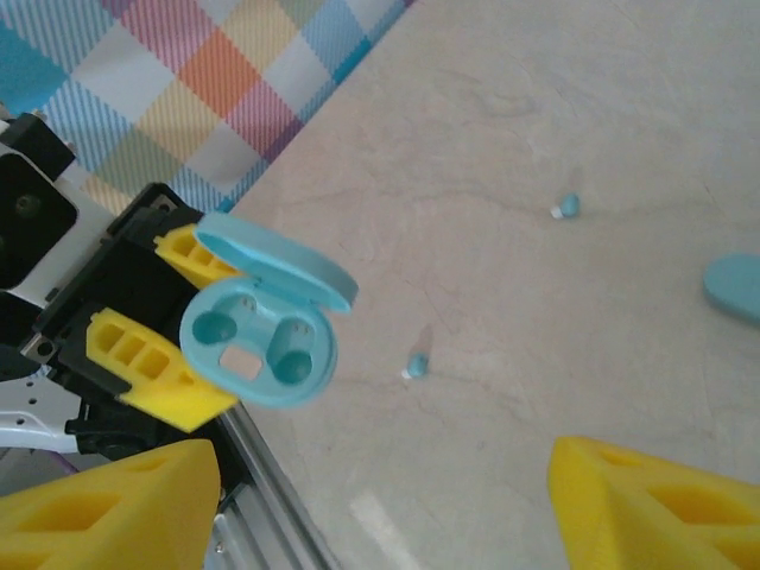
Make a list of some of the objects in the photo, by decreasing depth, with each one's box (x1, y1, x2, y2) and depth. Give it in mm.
- colorful checkered cloth: [0, 0, 412, 211], 656 mm
- blue oval object: [405, 353, 429, 378], 432 mm
- blue oval object: [559, 194, 581, 218], 425 mm
- blue oval object: [703, 254, 760, 325], 326 mm
- blue oval object: [179, 213, 357, 407], 164 mm

